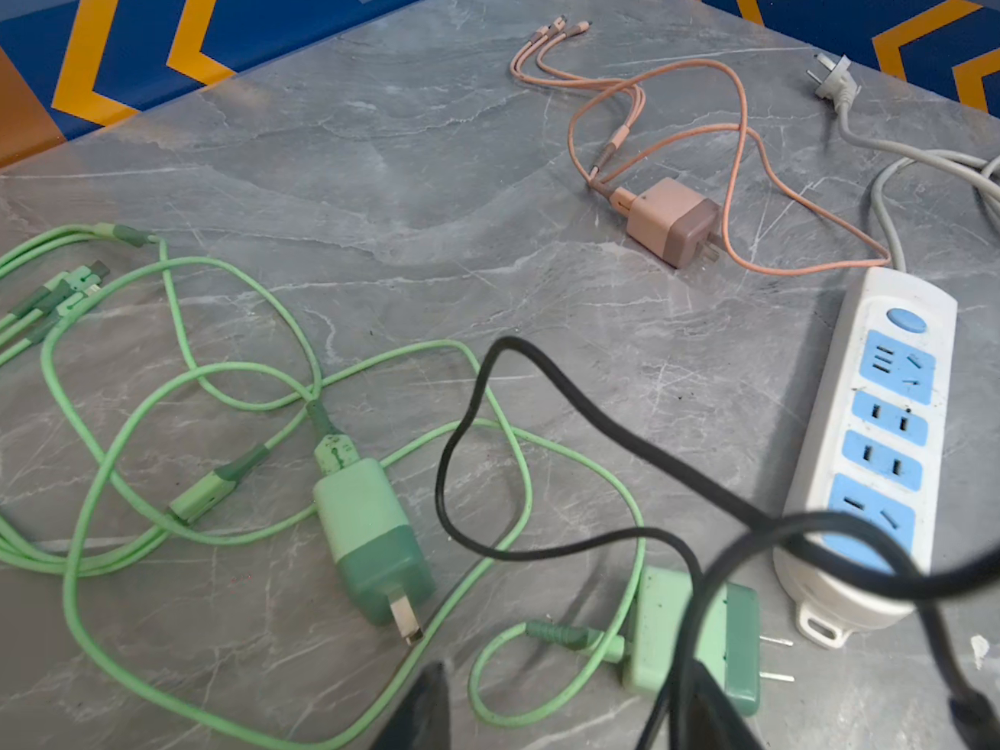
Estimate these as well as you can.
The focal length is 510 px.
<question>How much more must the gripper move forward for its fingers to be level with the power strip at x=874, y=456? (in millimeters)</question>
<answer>129 millimeters</answer>
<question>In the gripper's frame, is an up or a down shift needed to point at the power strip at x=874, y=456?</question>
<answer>down</answer>
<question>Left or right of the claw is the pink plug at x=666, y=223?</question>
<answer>right</answer>
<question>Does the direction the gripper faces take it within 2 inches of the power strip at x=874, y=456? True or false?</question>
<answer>false</answer>
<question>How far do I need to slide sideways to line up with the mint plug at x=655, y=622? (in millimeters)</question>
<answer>32 millimeters to the right</answer>
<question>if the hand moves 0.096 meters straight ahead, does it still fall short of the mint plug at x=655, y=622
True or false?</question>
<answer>false</answer>
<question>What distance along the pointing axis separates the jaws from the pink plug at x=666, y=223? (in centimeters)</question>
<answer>25.8 centimeters</answer>
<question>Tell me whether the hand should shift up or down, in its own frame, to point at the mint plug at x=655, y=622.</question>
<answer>down</answer>
